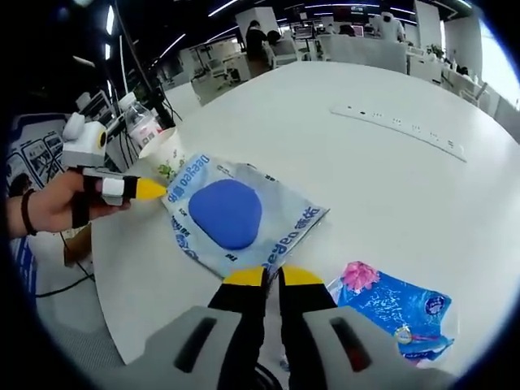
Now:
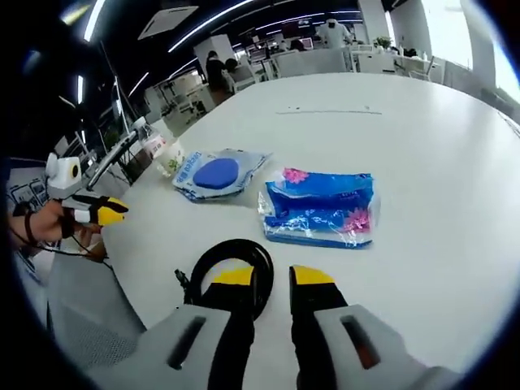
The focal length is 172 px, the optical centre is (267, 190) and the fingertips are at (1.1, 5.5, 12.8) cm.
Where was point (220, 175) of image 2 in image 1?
[229, 217]
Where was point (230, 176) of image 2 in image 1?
[245, 224]
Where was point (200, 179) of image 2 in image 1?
[196, 213]
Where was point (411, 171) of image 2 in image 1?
out of view
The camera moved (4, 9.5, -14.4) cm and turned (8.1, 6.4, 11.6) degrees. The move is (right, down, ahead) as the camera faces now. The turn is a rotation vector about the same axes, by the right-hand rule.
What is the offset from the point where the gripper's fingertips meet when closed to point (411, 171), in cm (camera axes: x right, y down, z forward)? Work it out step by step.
Match in image 1: out of view, so can't triangulate
Estimated depth ≈ 19.0 cm
Right of the camera ≈ 21.6 cm
Down from the camera ≈ -2.8 cm
Offset = (right, down, depth) - fingertips = (21.6, -2.8, 19.0) - (1.1, 5.5, 12.8) = (20.5, -8.3, 6.2) cm
Between the fingers? no
